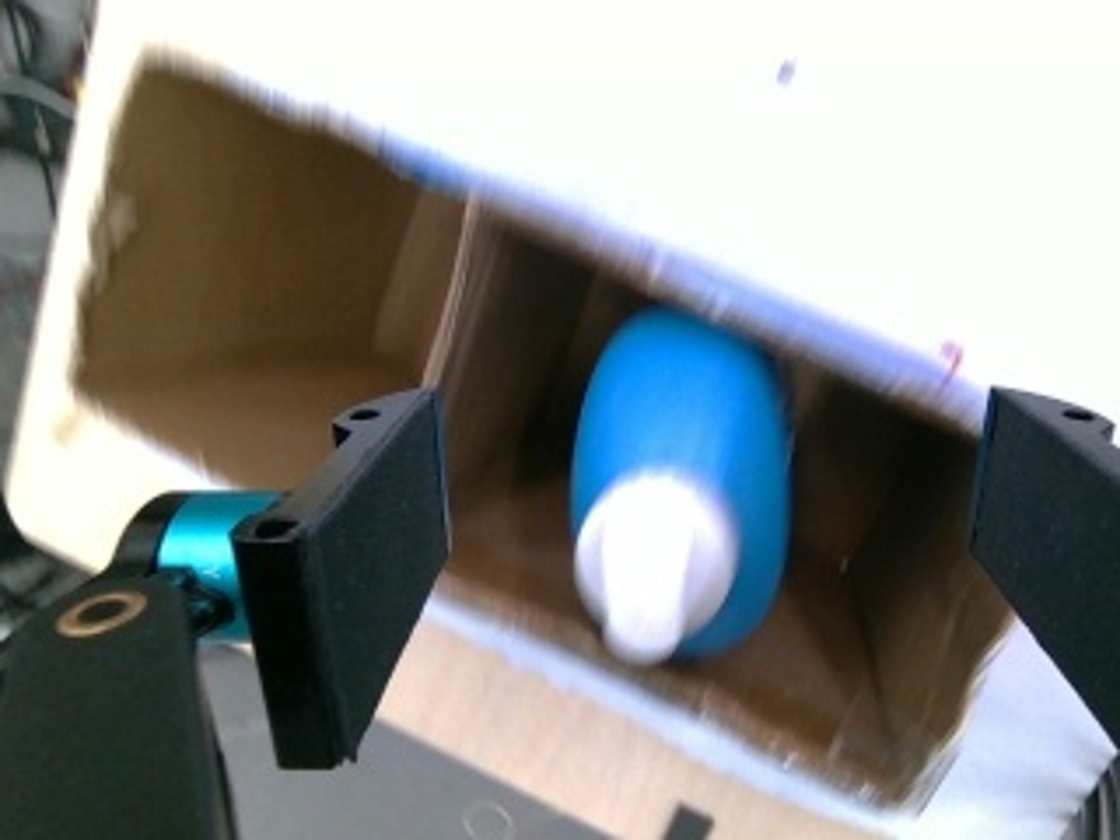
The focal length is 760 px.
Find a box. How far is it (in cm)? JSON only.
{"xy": [306, 285], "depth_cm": 29.6}
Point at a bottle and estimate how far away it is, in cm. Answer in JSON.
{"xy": [684, 425], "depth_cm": 16.5}
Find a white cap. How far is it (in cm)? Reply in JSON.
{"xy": [656, 537], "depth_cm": 14.4}
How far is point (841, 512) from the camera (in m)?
0.34
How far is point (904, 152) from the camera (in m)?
0.31
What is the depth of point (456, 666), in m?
0.42
